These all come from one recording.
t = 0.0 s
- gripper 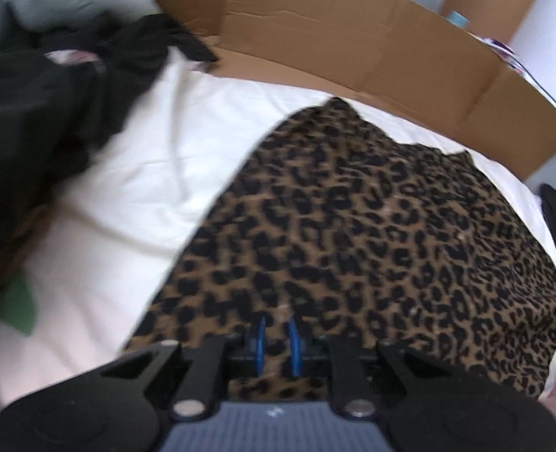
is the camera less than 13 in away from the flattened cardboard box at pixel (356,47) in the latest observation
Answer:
no
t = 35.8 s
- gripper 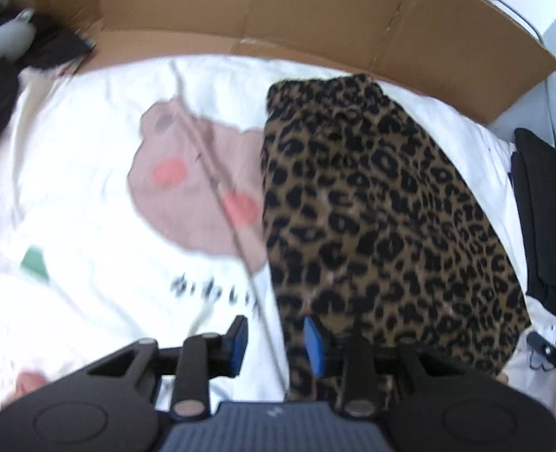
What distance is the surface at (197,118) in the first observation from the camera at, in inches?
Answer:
12.2 in
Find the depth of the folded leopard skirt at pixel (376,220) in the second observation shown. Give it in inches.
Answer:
10.7 in
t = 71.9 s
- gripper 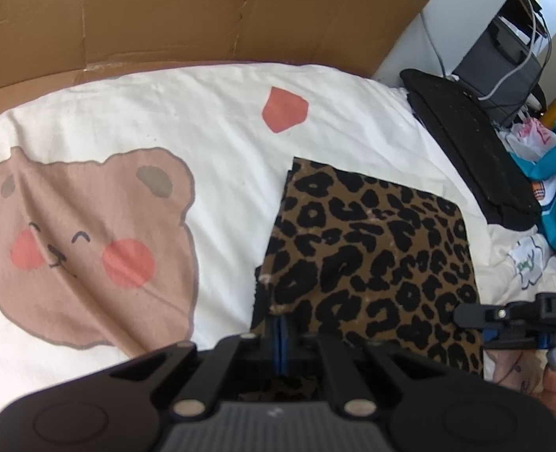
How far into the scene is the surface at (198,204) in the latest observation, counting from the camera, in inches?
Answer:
8.5 in
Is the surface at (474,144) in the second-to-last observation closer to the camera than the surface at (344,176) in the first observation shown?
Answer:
no
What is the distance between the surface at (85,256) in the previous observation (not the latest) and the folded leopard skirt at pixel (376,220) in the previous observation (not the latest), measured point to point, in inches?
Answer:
11.2 in
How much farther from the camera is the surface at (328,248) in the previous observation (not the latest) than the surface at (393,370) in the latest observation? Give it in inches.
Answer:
7.4 in
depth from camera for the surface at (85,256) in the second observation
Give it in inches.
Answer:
9.3 in
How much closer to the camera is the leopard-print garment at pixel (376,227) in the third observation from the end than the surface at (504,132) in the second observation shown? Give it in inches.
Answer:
5.4 in
